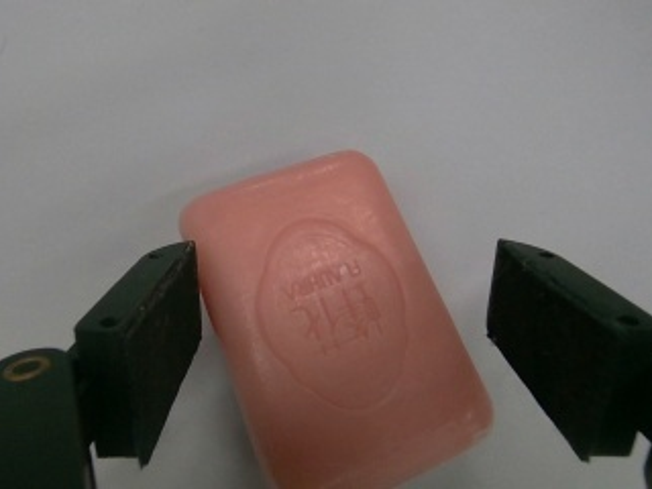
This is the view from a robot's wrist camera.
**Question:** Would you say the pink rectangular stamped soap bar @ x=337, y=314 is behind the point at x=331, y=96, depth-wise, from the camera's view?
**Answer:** No

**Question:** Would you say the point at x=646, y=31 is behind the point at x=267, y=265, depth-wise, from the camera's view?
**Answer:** Yes

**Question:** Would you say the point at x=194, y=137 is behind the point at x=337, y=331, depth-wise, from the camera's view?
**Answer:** Yes

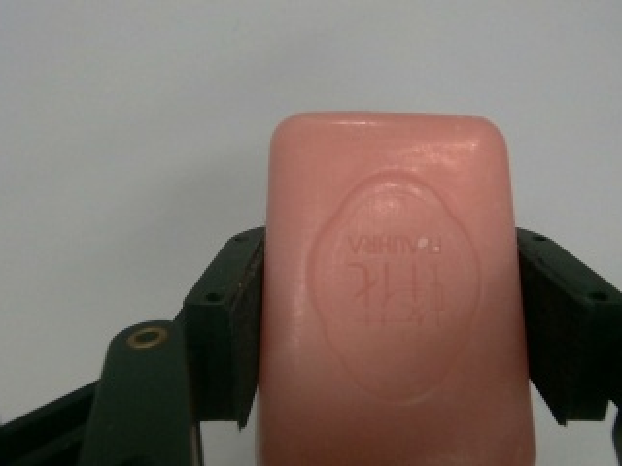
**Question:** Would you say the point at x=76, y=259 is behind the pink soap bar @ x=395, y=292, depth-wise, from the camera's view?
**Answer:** Yes

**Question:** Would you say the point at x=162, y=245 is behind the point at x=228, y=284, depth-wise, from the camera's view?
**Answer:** Yes

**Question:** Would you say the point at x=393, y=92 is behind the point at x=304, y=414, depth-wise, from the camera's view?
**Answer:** Yes

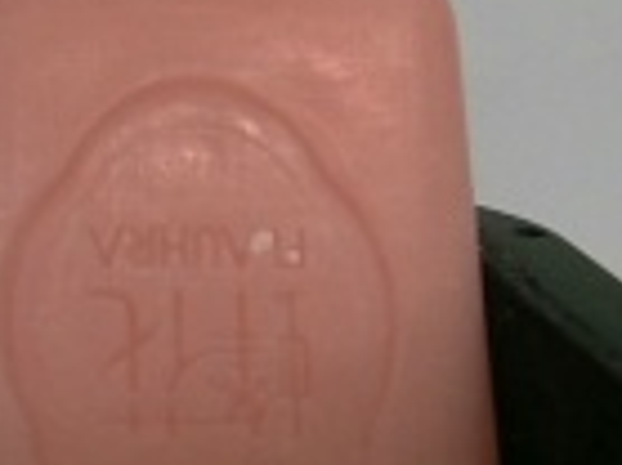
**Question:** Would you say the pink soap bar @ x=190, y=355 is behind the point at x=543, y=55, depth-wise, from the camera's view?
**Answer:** No

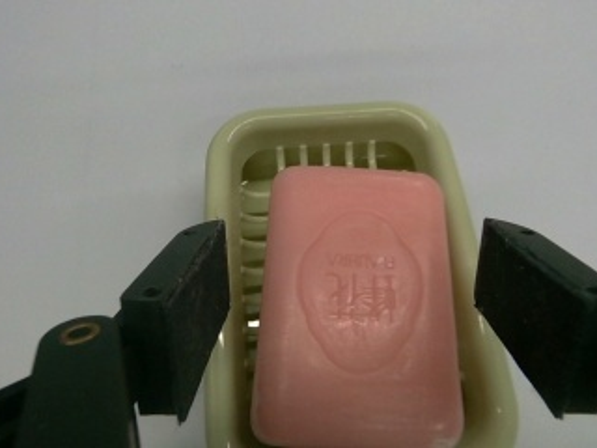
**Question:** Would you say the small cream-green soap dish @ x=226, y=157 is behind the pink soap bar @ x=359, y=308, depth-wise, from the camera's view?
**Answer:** Yes

